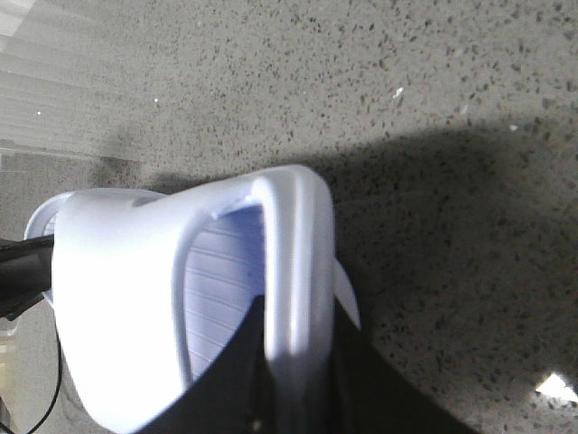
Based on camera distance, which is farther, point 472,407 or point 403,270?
point 403,270

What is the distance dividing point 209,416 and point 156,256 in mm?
67

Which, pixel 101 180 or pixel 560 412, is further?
pixel 101 180

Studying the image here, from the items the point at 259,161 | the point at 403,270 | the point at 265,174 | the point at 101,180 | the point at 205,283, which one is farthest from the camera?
the point at 101,180

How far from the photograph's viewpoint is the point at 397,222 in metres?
0.17

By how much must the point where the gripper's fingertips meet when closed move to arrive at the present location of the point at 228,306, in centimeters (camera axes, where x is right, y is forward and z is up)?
(-2.6, 6.4, -0.9)

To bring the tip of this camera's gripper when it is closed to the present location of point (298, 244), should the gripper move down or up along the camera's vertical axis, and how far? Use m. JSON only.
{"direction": "up", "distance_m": 0.024}

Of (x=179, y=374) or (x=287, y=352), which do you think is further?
(x=179, y=374)

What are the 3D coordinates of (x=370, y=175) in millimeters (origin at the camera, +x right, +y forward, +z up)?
(34, 178, 12)

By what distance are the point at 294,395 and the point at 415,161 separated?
0.351 ft

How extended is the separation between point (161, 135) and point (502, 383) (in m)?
0.27

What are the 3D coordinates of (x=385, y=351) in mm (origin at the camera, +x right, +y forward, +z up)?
(37, 169, -55)

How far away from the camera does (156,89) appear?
334 millimetres

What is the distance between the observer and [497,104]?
143 mm

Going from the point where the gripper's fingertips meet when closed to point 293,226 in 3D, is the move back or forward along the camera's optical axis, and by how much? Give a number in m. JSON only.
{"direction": "back", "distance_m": 0.019}

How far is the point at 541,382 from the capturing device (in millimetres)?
129

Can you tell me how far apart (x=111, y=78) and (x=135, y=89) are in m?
0.06

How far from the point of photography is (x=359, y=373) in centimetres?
7.6

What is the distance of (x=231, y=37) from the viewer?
0.26 m

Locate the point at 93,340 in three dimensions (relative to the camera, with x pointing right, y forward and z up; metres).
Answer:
(-0.069, 0.160, -0.048)

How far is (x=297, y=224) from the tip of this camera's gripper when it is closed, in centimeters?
3.4

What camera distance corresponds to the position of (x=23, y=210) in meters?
0.67

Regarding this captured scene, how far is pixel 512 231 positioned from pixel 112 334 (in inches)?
5.20

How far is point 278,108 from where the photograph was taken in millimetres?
224

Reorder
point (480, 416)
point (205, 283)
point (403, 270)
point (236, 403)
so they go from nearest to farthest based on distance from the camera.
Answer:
point (236, 403)
point (480, 416)
point (403, 270)
point (205, 283)

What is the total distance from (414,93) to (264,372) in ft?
0.40

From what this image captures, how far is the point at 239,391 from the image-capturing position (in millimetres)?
72
